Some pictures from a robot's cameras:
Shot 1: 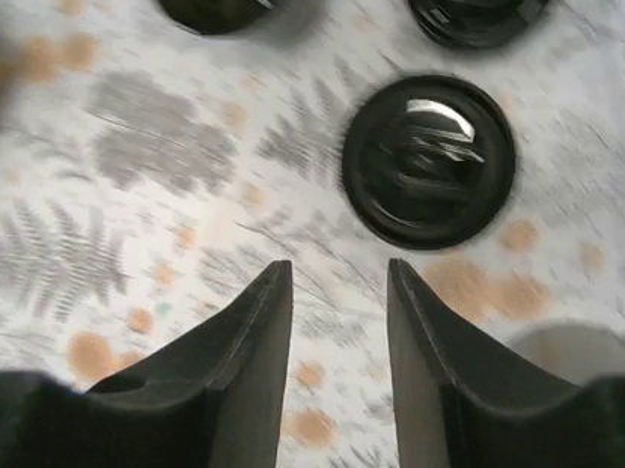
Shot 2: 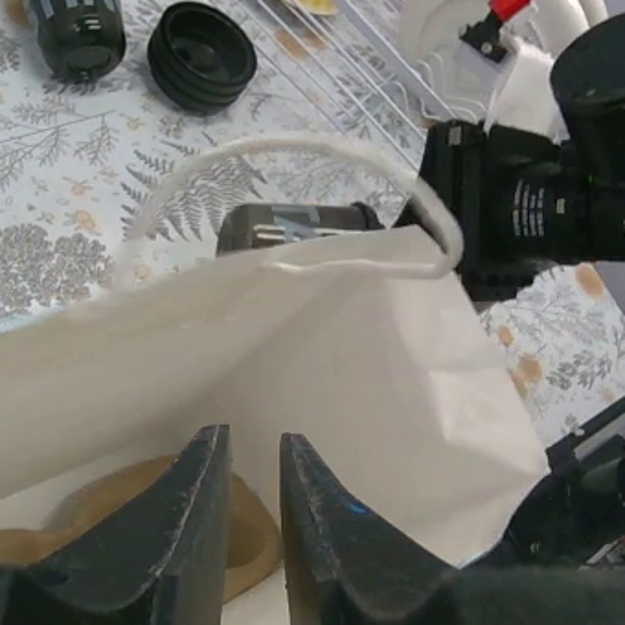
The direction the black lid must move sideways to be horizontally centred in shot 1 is left.
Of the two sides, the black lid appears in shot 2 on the left.
